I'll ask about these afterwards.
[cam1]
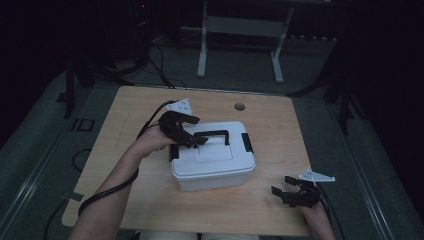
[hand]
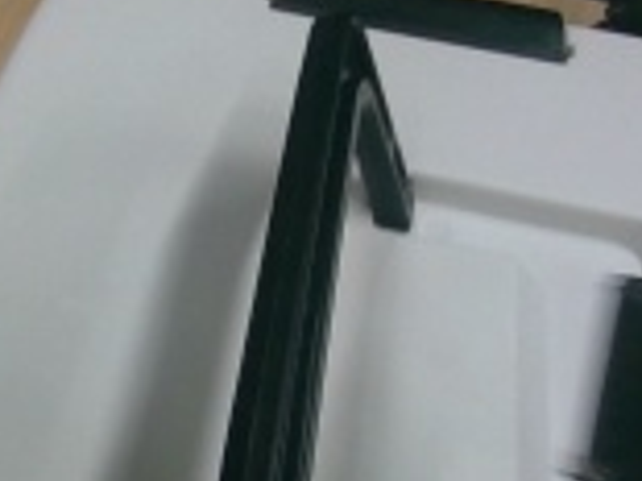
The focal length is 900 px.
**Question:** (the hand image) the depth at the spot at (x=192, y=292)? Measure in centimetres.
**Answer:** 15.9 cm

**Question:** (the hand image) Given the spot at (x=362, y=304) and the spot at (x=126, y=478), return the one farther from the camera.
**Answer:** the spot at (x=362, y=304)

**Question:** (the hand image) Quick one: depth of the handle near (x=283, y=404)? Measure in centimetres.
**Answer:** 10.4 cm

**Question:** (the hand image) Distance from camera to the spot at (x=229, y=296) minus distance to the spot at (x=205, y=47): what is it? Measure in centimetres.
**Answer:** -4.0 cm

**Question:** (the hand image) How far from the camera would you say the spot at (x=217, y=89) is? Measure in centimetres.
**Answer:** 19.2 cm

